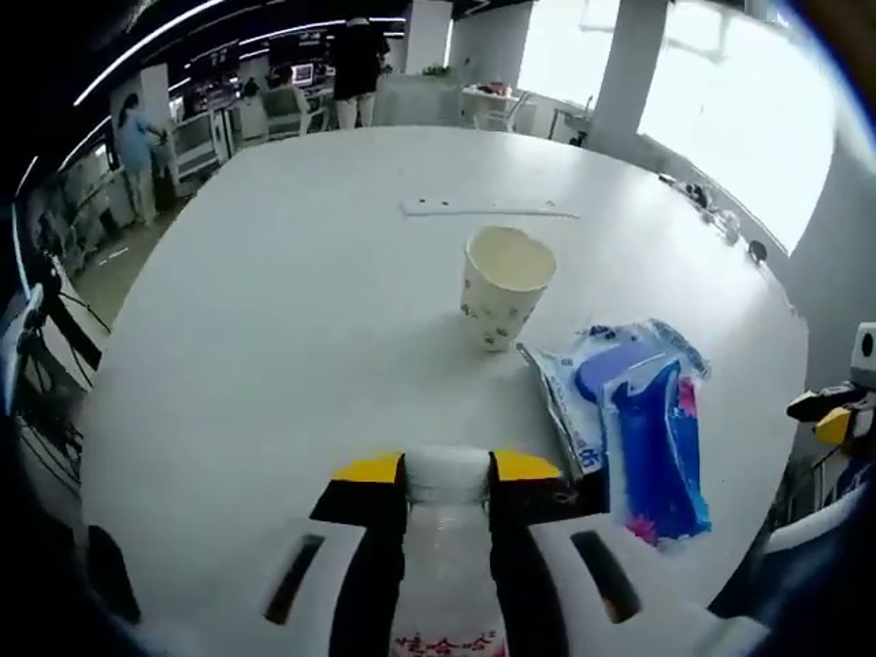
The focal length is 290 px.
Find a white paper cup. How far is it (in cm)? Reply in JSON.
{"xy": [509, 267], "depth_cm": 22.3}
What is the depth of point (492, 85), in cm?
258.4
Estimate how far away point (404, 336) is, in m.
0.243
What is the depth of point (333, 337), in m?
0.233
